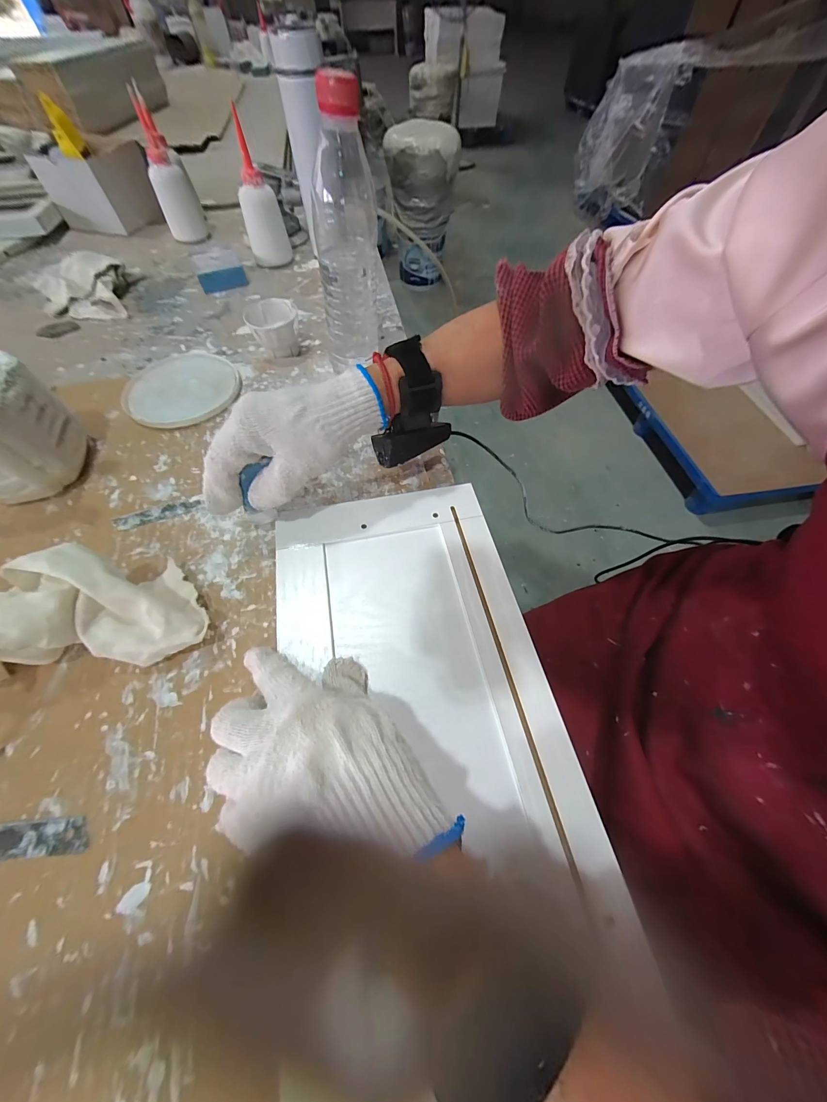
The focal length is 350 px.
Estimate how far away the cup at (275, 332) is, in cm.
45.0
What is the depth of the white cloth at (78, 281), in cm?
52.8
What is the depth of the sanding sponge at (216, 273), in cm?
56.8
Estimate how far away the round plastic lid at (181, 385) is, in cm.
41.0
